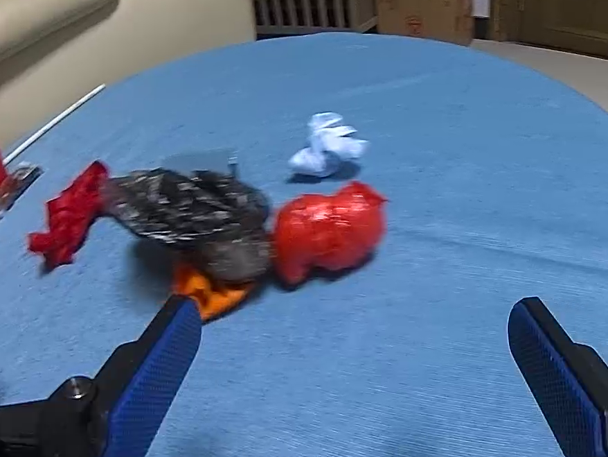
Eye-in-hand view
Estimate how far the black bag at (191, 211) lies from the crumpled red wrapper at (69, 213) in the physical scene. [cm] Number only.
17.0

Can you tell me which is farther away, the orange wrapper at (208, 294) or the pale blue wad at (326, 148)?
pale blue wad

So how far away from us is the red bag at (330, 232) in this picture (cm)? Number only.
24.4

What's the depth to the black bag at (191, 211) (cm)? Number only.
22.2

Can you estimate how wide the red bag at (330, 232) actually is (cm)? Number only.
7.0

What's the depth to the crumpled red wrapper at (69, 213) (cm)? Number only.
30.3

